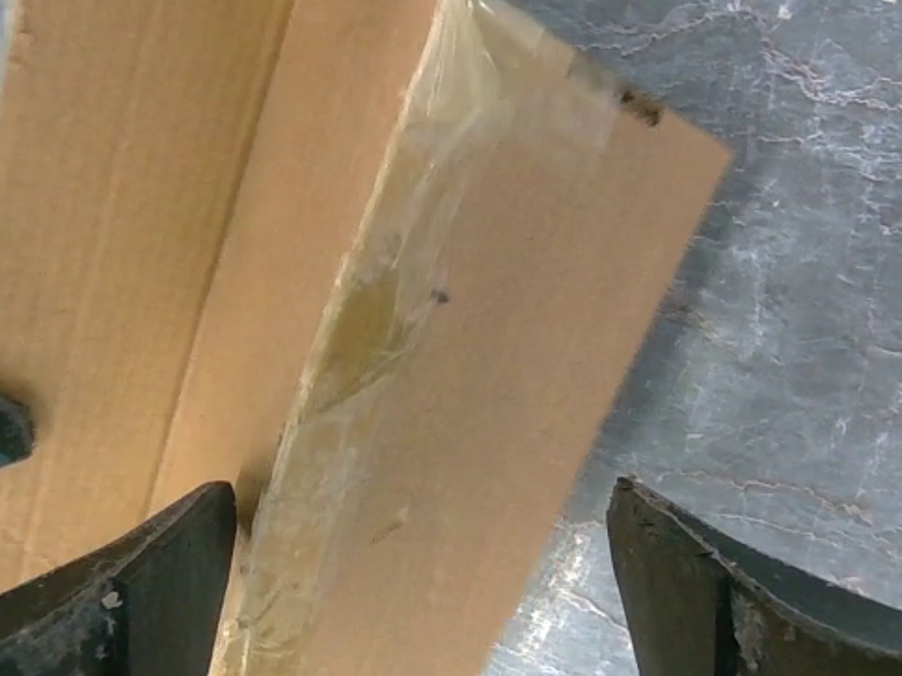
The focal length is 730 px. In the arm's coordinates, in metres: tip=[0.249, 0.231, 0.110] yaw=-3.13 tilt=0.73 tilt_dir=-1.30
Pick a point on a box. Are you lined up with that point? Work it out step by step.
Box: pixel (332, 243)
Going straight down, the gripper lands at: (432, 483)
Gap right in the picture ≈ -0.013 m
Gap up in the picture ≈ 0.051 m
Picture right, in the arm's axes = (cos(yaw), sin(yaw)) = (cos(-3.13), sin(-3.13)) = (-1.000, -0.012)
Picture up, in the arm's axes = (-sin(yaw), cos(yaw)) = (0.012, -1.000)
Move = gap right × picture right + gap up × picture up = -0.013 × (-1.000, -0.012) + 0.051 × (0.012, -1.000) = (0.014, -0.051) m
New position = tip + move = (0.249, 0.231) + (0.014, -0.051) = (0.263, 0.180) m
Distance to move = √(0.014² + (-0.051)²) = 0.053 m
Lined up (within 0.02 m)? 0.053 ≥ 0.02, so no
